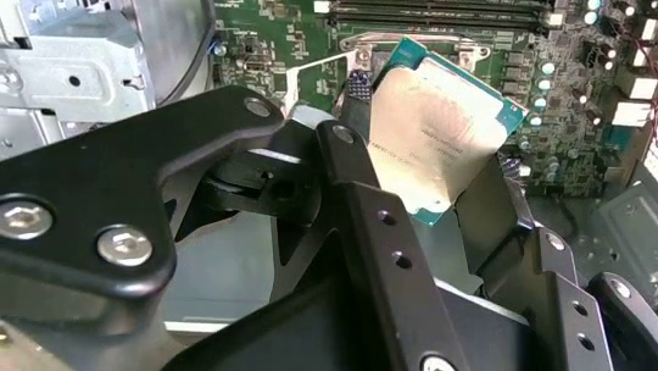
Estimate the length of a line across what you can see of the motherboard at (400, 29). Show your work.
True size ≈ 27.4 cm
Endpoints: (217, 3), (619, 60)
Size in pixels = √((619 - 217)² + (60 - 3)²) = 406 px
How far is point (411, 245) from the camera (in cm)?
8.3
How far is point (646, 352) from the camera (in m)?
0.097
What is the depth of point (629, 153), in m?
0.351
